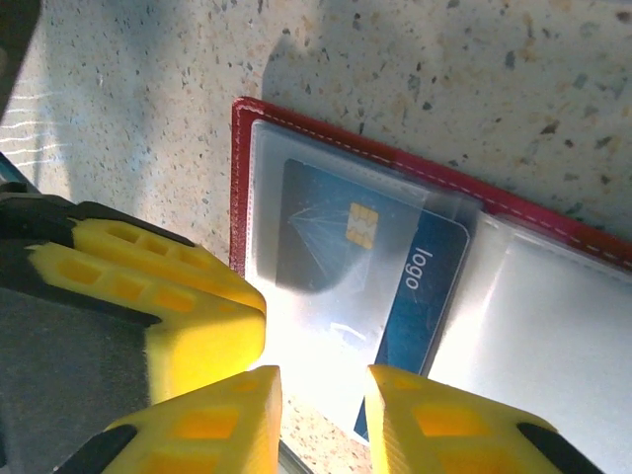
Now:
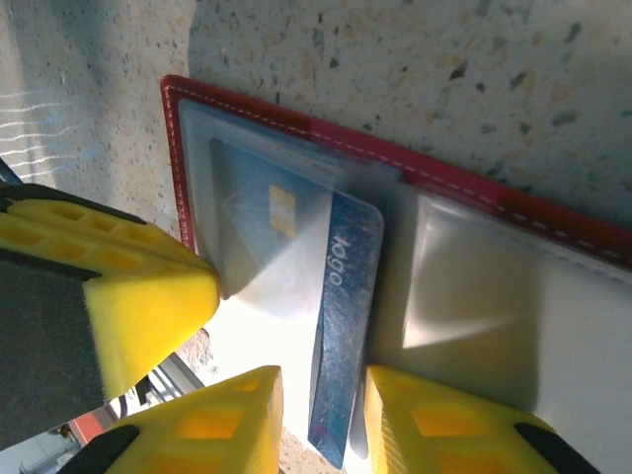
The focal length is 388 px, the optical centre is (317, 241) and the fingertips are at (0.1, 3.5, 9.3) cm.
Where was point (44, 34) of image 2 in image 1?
[86, 35]
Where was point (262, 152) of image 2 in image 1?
[346, 175]
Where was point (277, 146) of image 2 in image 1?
[364, 171]
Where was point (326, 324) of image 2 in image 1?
[395, 322]
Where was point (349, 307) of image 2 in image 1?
[423, 308]
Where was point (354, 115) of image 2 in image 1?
[441, 151]
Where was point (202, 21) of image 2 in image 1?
[287, 51]
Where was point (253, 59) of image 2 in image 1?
[339, 91]
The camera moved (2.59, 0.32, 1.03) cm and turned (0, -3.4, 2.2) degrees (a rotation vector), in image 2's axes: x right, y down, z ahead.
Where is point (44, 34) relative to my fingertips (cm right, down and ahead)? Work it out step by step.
In image 1: (86, 35)
Lens distortion: small
With the camera's turn undone = (86, 35) rotated by (0, 3.4, -2.2) degrees = (109, 50)
Parallax in x = 109 - 44 = 65 px
Pixels from centre = 109 - 317 = -208 px
Depth = (focal length · move right - pixels from centre · move ahead) / parallax = (388 · 2.59 - (-208) · 1.03) / 65 = (1004.92 - (-214.24)) / 65 = 1219.16 / 65 = 18.8 cm
Right of the camera ≈ -13.3 cm
Down from the camera ≈ -10.2 cm
From the fingertips = (right, down, depth) - fingertips = (-13.3, -10.2, 18.8) - (0.1, 3.5, 9.3) = (-13.4, -13.7, 9.5) cm
Between the fingers? no
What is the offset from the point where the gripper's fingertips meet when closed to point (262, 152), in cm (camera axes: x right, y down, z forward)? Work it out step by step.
In image 1: (346, 175)
Lens distortion: small
With the camera's turn undone = (346, 175) rotated by (0, 3.4, -2.2) degrees = (367, 173)
Parallax in x = 367 - 262 = 105 px
Pixels from centre = 367 - 317 = 50 px
Depth = (focal length · move right - pixels from centre · move ahead) / parallax = (388 · 2.59 - 50 · 1.03) / 105 = (1004.92 - 51.5) / 105 = 953.42 / 105 = 9.1 cm
Right of the camera = (x - centre x) · depth / focal length = (262 - 317) · 9.1 / 388 = -1.3 cm
Down from the camera = (y - centre y) · depth / focal length = (152 - 241) · 9.1 / 388 = -2.1 cm
From the fingertips = (right, down, depth) - fingertips = (-1.3, -2.1, 9.1) - (0.1, 3.5, 9.3) = (-1.4, -5.6, -0.2) cm
Between the fingers? no
